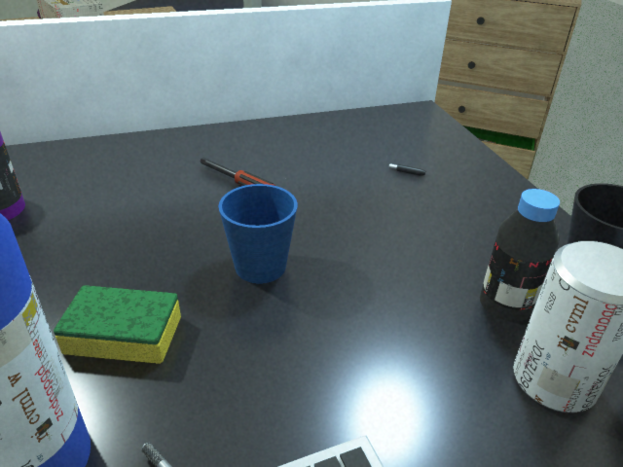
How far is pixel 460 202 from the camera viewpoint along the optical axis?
2.155 feet

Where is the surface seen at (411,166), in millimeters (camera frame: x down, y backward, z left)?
(-87, -706, -130)

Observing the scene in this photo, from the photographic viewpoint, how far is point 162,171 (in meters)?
0.698

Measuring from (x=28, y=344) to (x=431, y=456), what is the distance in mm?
275

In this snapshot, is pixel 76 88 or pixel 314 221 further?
pixel 76 88

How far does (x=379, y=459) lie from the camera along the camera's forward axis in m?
0.371

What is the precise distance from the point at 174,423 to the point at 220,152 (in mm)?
424

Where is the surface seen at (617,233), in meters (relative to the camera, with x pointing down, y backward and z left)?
(0.000, -0.490, -0.276)

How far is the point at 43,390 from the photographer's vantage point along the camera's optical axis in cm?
31.5

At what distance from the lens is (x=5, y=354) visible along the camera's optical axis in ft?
0.926

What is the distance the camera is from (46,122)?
0.752 m

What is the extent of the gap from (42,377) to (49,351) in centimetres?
1.5

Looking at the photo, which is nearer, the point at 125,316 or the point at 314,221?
the point at 125,316

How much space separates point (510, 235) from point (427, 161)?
0.978ft

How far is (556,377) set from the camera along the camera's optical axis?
40.0 cm

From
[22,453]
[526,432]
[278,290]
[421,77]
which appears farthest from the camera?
[421,77]

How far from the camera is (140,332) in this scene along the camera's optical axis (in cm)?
43.7

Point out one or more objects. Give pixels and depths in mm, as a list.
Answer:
- sponge [119,324]: 443 mm
- bolt [154,455]: 371 mm
- screwdriver [238,176]: 663 mm
- bottle [521,257]: 457 mm
